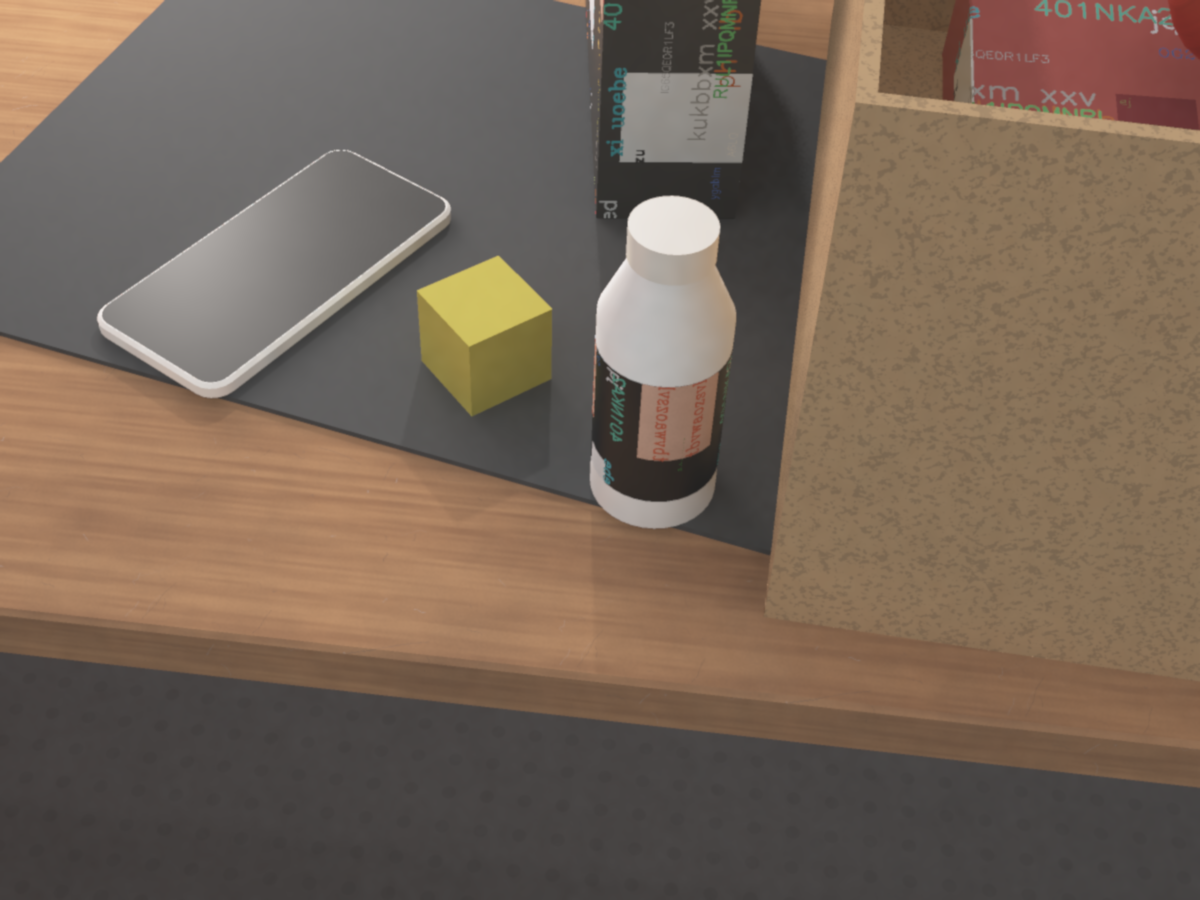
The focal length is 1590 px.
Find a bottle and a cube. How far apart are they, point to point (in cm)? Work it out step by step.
Bottle: pixel (661, 368), depth ≈ 53.1 cm
Cube: pixel (485, 334), depth ≈ 60.5 cm
Gap in the image plane ≈ 6.6 cm
Depth gap = 60.5 - 53.1 = 7.4 cm
Straight-line distance = √(gap in the image plane² + depth gap²) = √(6.6² + 7.4²) = 9.9 cm
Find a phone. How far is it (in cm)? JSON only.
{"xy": [273, 272], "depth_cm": 67.1}
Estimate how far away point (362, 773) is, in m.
1.395
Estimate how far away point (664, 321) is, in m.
0.523
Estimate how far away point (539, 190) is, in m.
0.727
